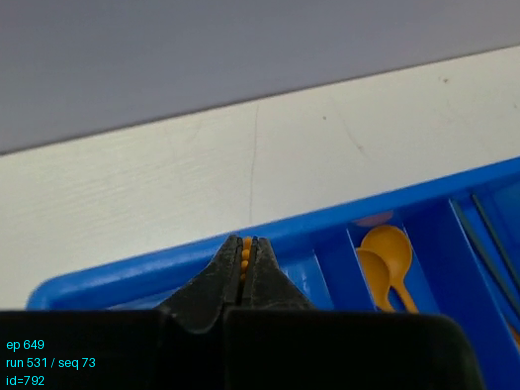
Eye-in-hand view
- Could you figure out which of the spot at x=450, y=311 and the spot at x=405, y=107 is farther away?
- the spot at x=405, y=107
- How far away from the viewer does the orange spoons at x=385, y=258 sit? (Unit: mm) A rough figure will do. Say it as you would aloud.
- two hundred eighty-four millimetres
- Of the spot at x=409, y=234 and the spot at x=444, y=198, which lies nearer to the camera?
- the spot at x=444, y=198
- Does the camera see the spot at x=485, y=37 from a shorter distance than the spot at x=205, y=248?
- no
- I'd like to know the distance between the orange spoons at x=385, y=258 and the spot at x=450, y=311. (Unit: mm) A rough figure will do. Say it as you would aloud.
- sixty-four millimetres
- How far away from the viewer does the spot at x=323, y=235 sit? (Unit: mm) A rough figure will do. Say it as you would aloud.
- two hundred thirty-five millimetres
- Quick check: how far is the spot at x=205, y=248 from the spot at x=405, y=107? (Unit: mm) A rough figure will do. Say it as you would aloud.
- two hundred sixty millimetres
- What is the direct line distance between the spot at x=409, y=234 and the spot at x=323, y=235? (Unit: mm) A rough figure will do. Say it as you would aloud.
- one hundred eight millimetres
